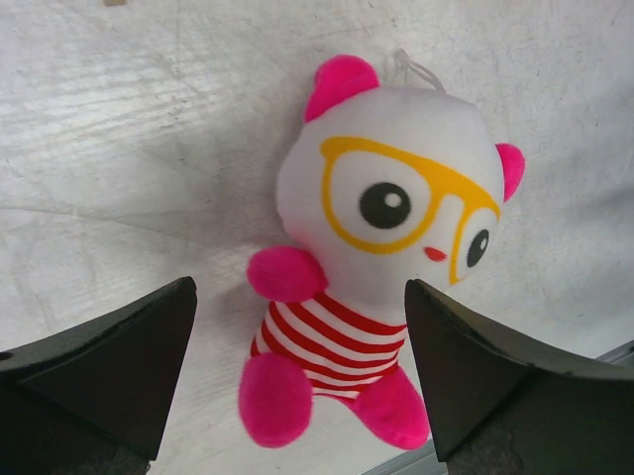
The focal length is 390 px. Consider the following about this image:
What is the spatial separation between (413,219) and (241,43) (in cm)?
12.9

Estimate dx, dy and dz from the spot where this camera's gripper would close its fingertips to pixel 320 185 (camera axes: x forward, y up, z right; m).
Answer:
(0.023, 0.042, 0.007)

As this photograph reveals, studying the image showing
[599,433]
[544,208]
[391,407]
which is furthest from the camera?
[544,208]

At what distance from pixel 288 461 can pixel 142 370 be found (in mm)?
219

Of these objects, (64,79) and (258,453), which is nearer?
(64,79)

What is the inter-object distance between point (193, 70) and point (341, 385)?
0.180m

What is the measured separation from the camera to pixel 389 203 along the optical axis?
0.540 ft

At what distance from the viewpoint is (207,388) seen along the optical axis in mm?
246

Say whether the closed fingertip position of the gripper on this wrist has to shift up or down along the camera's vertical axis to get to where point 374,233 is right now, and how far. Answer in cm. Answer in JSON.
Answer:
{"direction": "up", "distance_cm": 2.1}

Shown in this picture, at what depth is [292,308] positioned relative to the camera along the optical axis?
19.1 cm

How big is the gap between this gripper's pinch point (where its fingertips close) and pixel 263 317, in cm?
10.4

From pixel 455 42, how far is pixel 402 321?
17.5cm

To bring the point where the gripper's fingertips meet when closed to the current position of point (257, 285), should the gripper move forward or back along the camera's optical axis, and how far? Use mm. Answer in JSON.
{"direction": "forward", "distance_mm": 28}

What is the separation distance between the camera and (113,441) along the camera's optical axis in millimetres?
90

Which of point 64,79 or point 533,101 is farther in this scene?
point 533,101

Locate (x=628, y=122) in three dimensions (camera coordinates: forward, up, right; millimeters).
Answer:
(301, 94, 245)

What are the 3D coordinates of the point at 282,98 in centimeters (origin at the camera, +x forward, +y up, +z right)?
(21.5, 8.0, -1.8)

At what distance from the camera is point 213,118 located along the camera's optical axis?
0.678 ft

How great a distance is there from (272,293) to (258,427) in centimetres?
6.0

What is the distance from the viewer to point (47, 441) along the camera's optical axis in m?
0.069

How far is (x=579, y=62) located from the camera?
27.2 cm

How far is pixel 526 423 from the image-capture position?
0.216ft

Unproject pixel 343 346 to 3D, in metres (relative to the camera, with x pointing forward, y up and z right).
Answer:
(0.190, -0.051, 0.014)

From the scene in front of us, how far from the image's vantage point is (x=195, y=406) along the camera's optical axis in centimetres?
24.7

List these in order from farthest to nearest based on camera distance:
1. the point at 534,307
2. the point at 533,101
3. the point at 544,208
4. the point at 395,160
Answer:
1. the point at 534,307
2. the point at 544,208
3. the point at 533,101
4. the point at 395,160

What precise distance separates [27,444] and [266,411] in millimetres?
118

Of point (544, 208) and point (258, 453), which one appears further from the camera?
point (544, 208)
